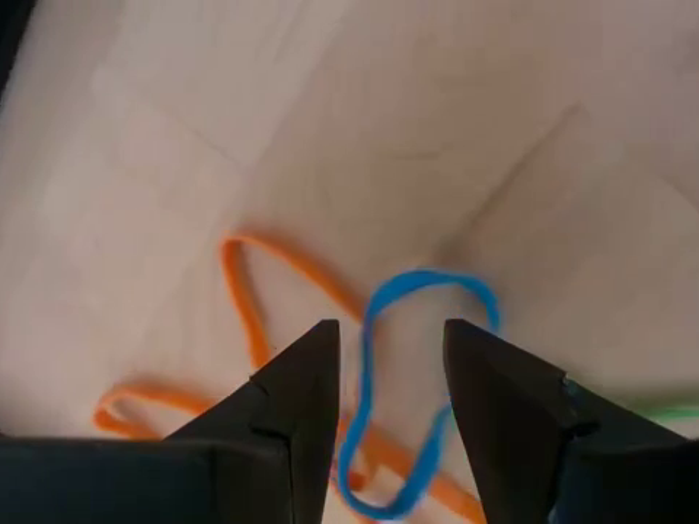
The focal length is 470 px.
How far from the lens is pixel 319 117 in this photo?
0.11 m

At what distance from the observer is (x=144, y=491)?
3.6cm

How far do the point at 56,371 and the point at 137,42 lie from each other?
110mm

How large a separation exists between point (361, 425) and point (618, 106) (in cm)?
10.2

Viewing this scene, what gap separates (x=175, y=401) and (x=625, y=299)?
129 mm

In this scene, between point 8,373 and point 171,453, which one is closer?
point 171,453

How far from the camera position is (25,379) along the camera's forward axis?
16.1cm

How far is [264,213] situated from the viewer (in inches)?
4.69

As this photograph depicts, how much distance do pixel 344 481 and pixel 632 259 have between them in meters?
0.10

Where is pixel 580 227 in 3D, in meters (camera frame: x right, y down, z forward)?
(0.051, -0.008, 0.104)

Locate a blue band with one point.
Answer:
(391, 382)

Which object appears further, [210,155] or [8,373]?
[8,373]

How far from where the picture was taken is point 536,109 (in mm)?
98

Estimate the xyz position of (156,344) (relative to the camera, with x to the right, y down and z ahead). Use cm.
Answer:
(-5.8, 2.5, 14.2)

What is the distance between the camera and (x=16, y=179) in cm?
13.2

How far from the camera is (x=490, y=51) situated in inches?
3.76

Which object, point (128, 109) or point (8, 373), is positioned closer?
point (128, 109)

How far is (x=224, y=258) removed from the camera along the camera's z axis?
0.12 meters
